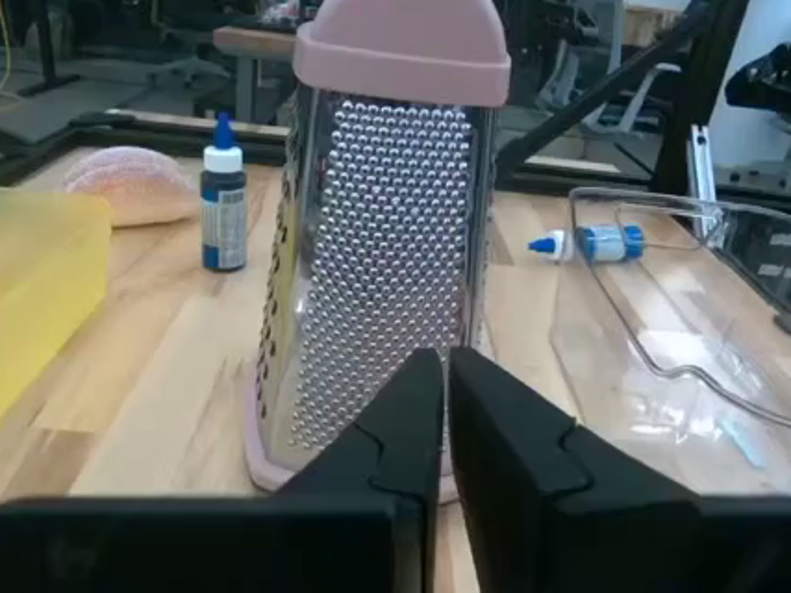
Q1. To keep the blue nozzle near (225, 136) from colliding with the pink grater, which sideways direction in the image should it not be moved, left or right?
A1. right

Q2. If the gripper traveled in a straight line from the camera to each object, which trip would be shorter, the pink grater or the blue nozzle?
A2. the pink grater

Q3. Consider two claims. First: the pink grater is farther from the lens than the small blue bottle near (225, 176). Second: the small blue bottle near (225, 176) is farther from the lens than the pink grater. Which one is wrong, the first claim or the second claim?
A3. the first claim

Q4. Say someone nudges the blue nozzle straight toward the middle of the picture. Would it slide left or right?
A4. right

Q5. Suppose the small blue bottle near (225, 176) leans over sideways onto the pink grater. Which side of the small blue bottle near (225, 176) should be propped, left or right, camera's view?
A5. right

